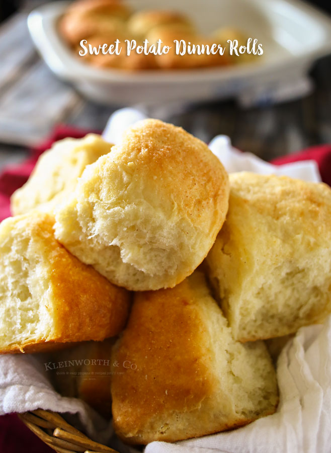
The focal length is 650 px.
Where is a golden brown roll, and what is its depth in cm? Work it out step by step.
Position in the image: (147, 208)
Opposite edges: (86, 262), (209, 149)
Span in the image = √((209 - 86)² + (262 - 149)²) = 167 px
True span ≈ 6.2 cm
Depth = focal length · true span / span in the image = 650 · 6.2 / 167 = 24.1 cm
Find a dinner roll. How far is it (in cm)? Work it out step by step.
Position in the image: (186, 369)
Opposite edges: (118, 341), (274, 408)
Span in the image = √((274 - 118)² + (408 - 341)²) = 170 px
True span ≈ 6.6 cm
Depth = focal length · true span / span in the image = 650 · 6.6 / 170 = 25.2 cm
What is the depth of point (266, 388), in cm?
26.8
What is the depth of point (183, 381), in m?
0.247
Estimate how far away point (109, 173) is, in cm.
24.0
